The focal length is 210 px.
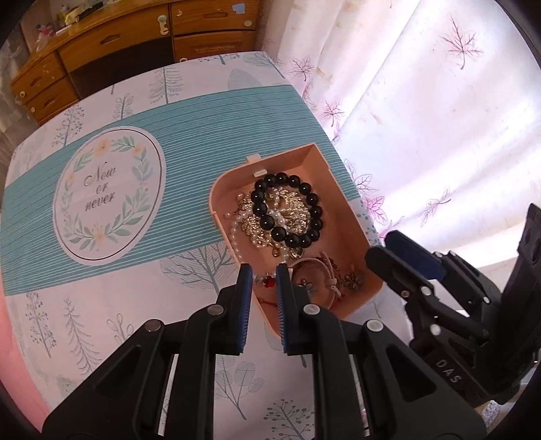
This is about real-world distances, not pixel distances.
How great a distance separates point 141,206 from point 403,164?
0.403 m

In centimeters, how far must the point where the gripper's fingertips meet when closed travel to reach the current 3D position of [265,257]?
9.2

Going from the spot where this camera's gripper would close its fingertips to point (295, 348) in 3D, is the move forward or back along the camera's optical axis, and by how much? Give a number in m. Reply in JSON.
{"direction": "back", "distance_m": 0.067}

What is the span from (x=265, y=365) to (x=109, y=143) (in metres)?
0.364

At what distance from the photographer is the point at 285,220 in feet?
0.709

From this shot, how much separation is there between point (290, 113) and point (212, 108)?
121 millimetres

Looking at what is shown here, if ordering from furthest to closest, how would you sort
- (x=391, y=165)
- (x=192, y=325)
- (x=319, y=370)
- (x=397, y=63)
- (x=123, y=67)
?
(x=123, y=67) → (x=391, y=165) → (x=397, y=63) → (x=192, y=325) → (x=319, y=370)

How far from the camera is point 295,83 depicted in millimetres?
576

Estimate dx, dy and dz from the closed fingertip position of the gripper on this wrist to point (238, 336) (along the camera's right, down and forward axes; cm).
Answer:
(-0.9, 1.1, -6.3)

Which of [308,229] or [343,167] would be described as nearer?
[308,229]

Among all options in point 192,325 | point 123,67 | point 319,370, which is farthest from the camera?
point 123,67

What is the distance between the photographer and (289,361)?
18.8cm

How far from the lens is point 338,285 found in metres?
0.220

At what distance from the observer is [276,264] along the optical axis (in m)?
0.220

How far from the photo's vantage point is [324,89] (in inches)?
16.74

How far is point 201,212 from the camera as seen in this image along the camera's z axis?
22.8 centimetres

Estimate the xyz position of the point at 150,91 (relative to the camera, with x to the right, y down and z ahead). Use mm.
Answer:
(-198, -210, 276)

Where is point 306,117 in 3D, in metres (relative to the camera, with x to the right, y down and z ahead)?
(0.066, -0.152, 0.301)

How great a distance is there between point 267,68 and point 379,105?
0.222 meters

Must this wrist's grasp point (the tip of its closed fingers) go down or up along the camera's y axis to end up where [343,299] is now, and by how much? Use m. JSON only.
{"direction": "down", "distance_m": 0.065}

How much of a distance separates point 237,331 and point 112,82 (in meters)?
1.050

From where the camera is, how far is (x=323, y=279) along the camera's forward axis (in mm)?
213

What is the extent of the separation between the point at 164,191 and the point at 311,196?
17.4 cm

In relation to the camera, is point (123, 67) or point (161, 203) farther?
point (123, 67)

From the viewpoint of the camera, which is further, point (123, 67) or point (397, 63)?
point (123, 67)

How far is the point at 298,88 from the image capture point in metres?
0.581

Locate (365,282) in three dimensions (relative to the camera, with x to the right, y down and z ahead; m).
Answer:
(0.117, 0.080, 0.211)
